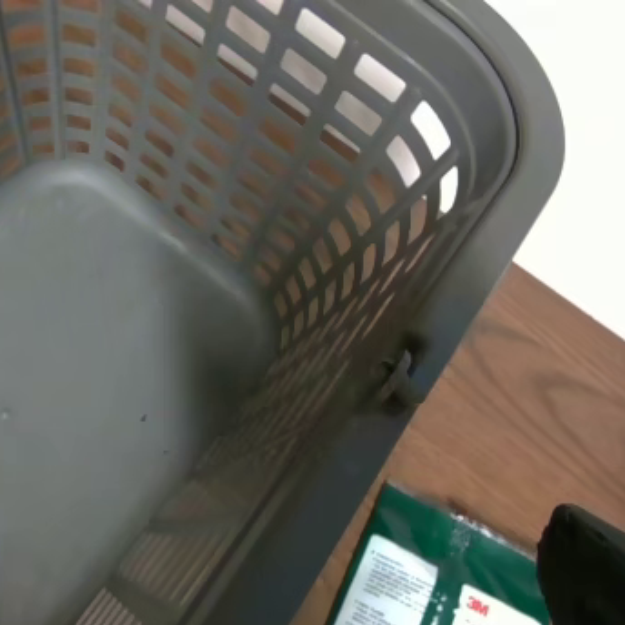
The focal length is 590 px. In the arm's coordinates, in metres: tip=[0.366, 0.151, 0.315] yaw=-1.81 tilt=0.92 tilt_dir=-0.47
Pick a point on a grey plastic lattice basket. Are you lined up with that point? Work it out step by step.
Grey plastic lattice basket: pixel (238, 178)
Going straight down, the gripper lands at: (127, 579)
Offset right in the image ≈ 0.040 m
Offset up in the image ≈ 0.240 m
Image right, in the arm's axes = (cos(yaw), sin(yaw)) = (cos(-1.81), sin(-1.81)) = (-0.237, -0.972)
Image up, in the arm's axes = (-sin(yaw), cos(yaw)) = (0.972, -0.237)
Move = offset right × image right + offset up × image up = 0.040 × (-0.237, -0.972) + 0.240 × (0.972, -0.237) = (0.224, -0.096) m
Goal = tip + move = (0.366, 0.151) + (0.224, -0.096) = (0.590, 0.055) m
Distance to move = √(0.224² + (-0.096)²) = 0.244 m
Lined up (within 0.02 m)? 0.244 ≥ 0.02, so no
